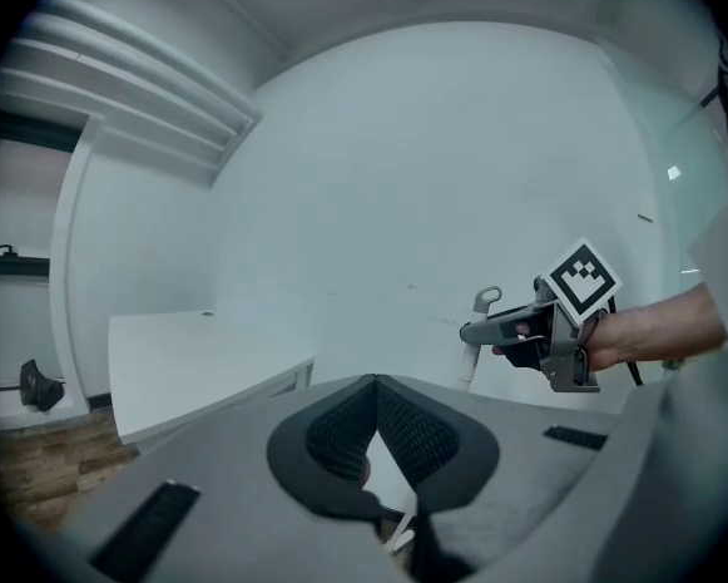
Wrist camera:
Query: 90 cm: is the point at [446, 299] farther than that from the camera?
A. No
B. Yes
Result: A
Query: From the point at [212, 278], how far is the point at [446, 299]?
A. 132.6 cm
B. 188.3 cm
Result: A
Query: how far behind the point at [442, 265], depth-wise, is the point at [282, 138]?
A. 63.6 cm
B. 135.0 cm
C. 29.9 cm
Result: C
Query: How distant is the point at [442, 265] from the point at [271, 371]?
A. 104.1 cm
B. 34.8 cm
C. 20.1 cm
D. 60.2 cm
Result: D
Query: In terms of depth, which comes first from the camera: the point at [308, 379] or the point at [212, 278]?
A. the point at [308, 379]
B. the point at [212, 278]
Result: A
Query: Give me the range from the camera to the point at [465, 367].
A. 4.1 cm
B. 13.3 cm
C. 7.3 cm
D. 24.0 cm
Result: D
